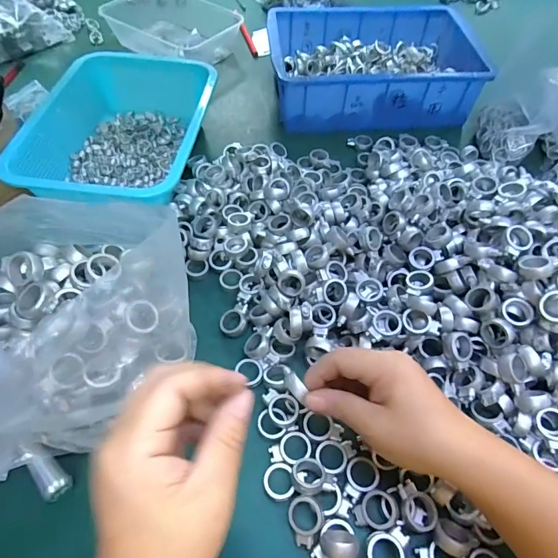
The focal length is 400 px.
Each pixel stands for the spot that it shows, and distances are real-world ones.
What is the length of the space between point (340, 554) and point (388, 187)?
369 mm

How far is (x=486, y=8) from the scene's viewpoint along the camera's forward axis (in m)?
0.814

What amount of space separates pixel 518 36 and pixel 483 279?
991 millimetres

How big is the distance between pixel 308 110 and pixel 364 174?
123mm

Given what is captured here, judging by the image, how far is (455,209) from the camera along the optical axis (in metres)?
0.427

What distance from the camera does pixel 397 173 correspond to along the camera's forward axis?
48.5 cm

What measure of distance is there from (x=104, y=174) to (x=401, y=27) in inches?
20.39

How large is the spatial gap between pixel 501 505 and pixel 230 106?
58.0cm

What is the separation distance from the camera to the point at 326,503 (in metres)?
0.307

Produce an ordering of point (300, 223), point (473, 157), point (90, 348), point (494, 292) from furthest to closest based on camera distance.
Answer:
1. point (473, 157)
2. point (300, 223)
3. point (494, 292)
4. point (90, 348)

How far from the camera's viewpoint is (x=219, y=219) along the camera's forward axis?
0.462m

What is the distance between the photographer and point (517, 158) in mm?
535

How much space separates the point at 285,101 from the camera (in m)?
0.547

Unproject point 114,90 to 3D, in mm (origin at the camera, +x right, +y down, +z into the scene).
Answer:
(-230, -263, 566)

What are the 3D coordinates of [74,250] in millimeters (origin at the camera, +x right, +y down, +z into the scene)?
(-163, -23, 321)

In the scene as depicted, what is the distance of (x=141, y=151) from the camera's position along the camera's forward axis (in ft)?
1.725

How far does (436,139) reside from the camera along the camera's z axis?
572 millimetres

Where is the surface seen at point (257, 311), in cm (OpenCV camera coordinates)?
(-2.1, 3.2, 39.4)

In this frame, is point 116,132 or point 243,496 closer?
point 243,496

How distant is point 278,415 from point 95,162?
388 millimetres

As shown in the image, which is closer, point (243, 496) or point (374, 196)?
point (243, 496)

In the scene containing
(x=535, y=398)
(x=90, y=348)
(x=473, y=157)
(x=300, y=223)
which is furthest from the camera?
(x=473, y=157)

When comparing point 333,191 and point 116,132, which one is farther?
point 116,132
